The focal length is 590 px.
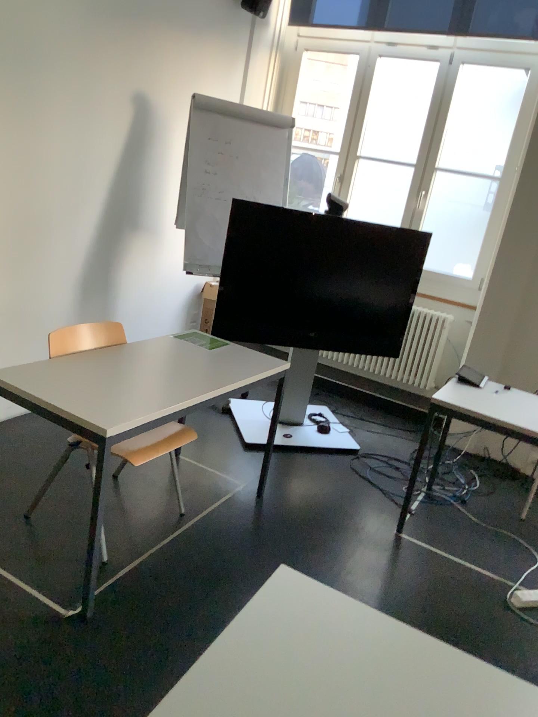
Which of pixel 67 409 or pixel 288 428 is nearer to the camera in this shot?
pixel 67 409

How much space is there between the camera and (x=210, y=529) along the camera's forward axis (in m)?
2.68

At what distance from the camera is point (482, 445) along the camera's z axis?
3992 millimetres

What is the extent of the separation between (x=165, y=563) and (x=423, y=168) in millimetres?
3381

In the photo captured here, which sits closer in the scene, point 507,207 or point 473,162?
point 507,207

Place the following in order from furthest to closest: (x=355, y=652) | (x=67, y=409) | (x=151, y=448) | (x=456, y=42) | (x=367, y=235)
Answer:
1. (x=456, y=42)
2. (x=367, y=235)
3. (x=151, y=448)
4. (x=67, y=409)
5. (x=355, y=652)

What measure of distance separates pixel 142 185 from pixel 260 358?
1704mm

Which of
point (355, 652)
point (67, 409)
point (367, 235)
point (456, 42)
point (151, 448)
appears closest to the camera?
point (355, 652)

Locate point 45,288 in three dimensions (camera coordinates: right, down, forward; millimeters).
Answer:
(-1232, -343, 3281)

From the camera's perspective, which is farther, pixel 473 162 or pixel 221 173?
pixel 473 162

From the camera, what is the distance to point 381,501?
3.19m

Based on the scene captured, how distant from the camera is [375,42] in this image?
14.2ft

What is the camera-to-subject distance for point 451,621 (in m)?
2.35

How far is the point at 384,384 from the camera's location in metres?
4.66

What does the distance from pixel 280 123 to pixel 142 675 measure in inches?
128

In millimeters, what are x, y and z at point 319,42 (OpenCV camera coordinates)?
(390, -2343, 4512)

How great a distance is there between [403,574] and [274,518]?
0.64 meters

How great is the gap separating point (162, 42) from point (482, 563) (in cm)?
338

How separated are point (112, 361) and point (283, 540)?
1.11 meters

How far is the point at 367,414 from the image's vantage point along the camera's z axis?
441 cm

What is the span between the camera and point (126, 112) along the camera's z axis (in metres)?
3.47

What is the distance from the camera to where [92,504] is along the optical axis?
76.8 inches

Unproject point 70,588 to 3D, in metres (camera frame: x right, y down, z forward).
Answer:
(-0.72, 0.87, 2.17)
